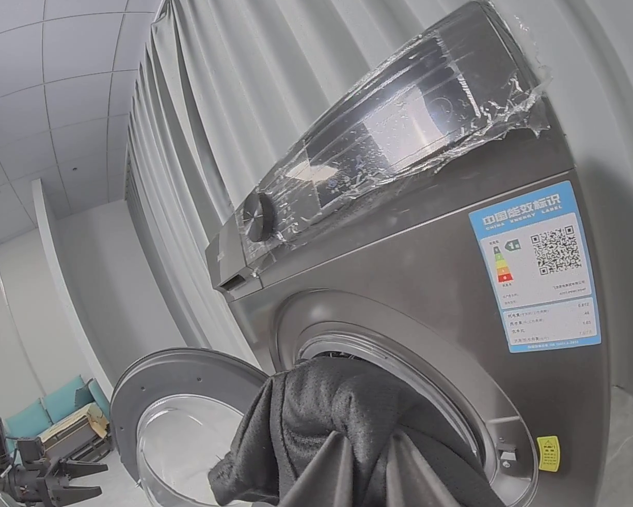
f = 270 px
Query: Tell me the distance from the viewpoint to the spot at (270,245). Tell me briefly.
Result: Around 13.2 inches.
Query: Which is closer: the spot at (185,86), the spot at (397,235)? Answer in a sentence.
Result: I'd say the spot at (397,235).
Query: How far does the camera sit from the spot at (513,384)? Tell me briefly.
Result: Somewhere near 6.5 inches.
